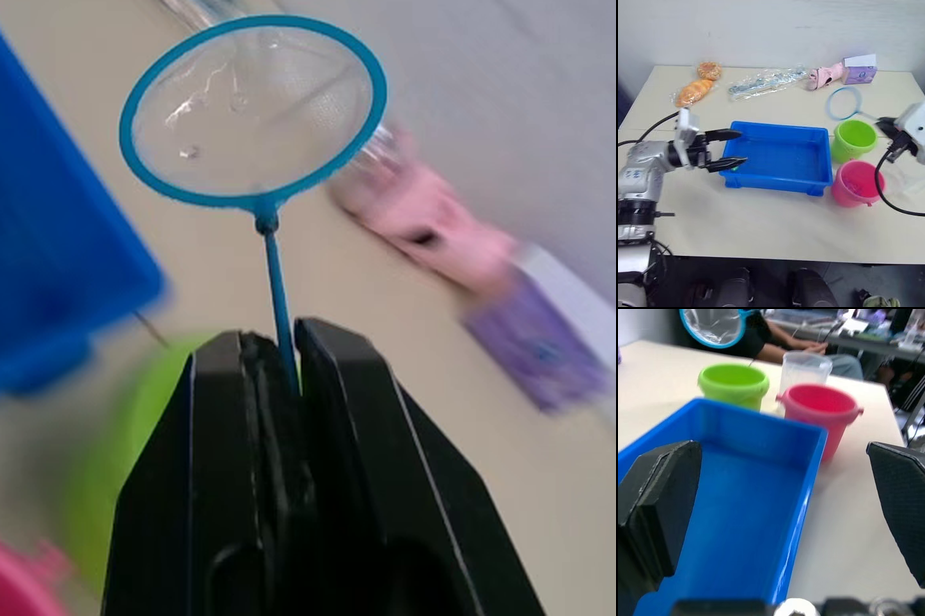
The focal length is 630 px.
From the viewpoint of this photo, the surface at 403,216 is 54 cm away.
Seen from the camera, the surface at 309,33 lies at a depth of 18 cm.
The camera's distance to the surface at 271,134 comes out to 17 cm.
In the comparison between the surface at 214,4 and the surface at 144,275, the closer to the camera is the surface at 144,275.
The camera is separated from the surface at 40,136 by 25 cm.
